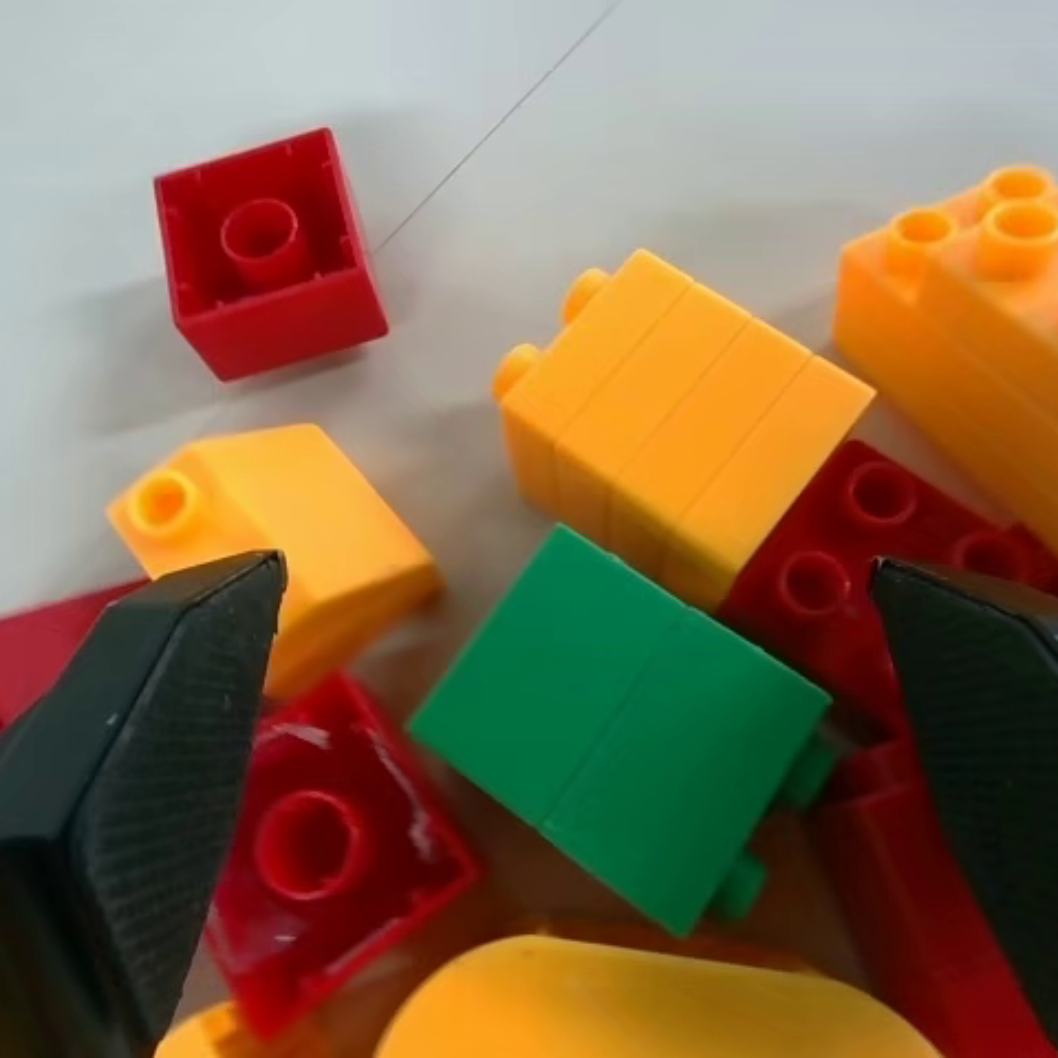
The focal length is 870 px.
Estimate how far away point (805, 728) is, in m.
0.095
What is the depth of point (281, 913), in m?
0.100
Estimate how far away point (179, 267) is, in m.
0.141
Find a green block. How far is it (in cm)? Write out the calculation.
Pixel: (541, 682)
Opposite edges: (470, 779), (627, 569)
Span in the image = √((627 − 470)² + (779 − 569)²) = 262 px
True span ≈ 3.1 cm
Depth = focal length × true span / span in the image = 870 × 3.1 / 262 = 10.3 cm
